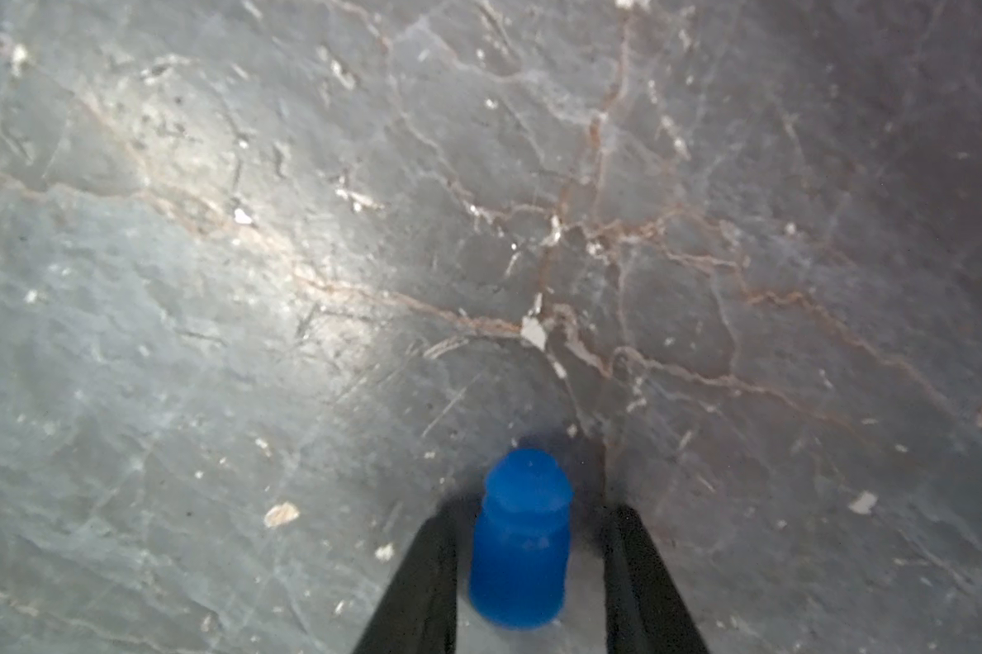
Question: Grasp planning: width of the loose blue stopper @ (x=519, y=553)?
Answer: roughly 1.6 cm

